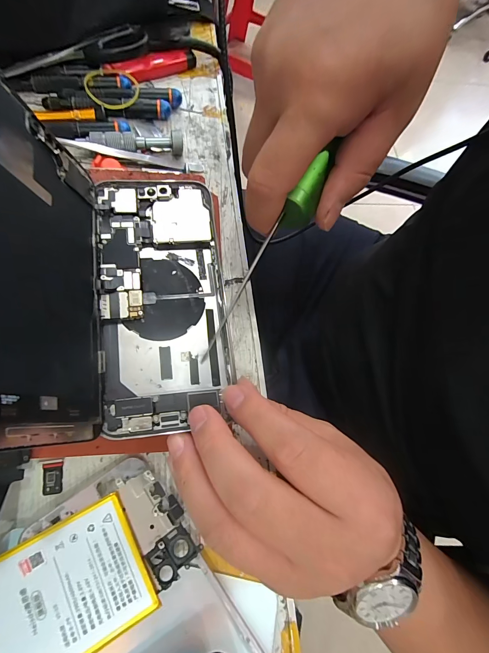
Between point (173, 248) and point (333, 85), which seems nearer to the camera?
point (333, 85)

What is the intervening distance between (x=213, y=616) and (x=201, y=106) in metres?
0.397

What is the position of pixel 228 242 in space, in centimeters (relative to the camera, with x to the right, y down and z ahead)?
(-1.5, -6.6, 25.3)

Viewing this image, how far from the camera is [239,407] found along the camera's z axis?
0.153 metres

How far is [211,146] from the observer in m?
0.289

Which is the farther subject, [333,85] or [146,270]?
[146,270]

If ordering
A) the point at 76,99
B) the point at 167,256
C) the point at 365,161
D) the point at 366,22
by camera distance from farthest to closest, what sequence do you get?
the point at 76,99 > the point at 167,256 > the point at 365,161 > the point at 366,22

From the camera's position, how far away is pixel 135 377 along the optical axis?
165mm

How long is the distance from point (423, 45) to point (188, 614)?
292mm

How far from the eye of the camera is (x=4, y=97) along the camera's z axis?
0.133 m

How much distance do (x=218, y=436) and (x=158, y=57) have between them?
357mm

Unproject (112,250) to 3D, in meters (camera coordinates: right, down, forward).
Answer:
(-0.081, -0.044, 0.183)

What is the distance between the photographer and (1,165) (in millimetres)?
122

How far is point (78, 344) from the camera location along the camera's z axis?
0.471 ft

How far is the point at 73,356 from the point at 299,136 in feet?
0.478

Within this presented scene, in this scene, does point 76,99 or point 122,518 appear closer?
point 122,518

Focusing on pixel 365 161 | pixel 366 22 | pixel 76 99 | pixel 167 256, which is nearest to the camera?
pixel 366 22

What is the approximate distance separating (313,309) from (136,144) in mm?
298

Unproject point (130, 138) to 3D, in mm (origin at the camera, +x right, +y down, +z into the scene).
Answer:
(-95, -153, 257)

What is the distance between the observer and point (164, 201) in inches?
7.94

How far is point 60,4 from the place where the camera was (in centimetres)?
26.8

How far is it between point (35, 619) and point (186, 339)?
15.3 cm

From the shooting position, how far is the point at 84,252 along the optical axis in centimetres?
16.8
